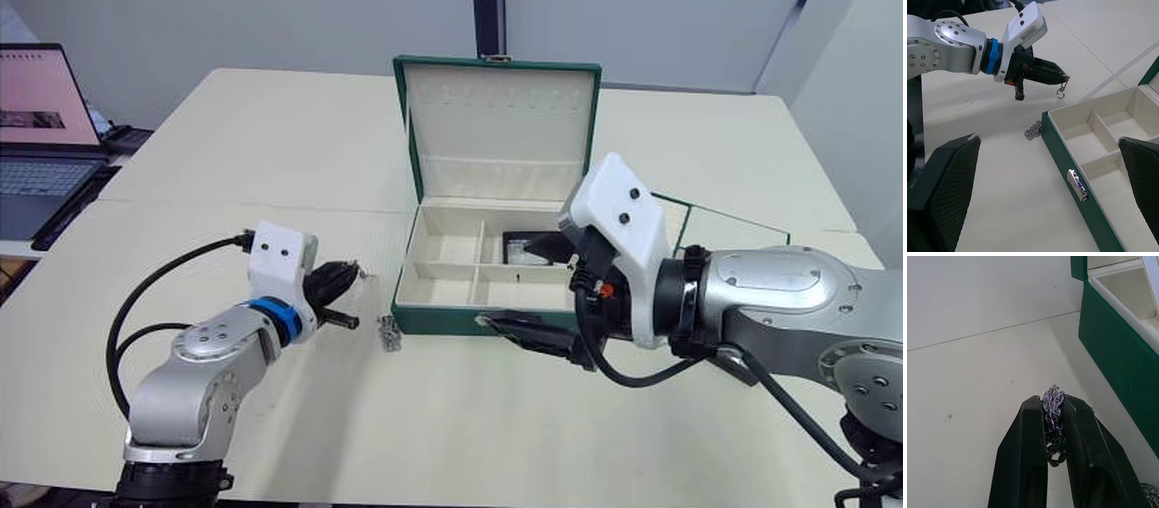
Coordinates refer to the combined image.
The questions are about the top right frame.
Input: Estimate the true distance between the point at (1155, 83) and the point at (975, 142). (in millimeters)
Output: 324
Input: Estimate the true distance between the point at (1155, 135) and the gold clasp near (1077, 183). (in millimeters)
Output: 167
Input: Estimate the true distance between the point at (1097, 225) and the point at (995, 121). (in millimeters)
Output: 223
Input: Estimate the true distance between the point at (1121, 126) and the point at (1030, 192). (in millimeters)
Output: 185
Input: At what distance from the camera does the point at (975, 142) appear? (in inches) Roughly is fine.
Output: 4
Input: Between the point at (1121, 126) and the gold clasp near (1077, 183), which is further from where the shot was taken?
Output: point at (1121, 126)
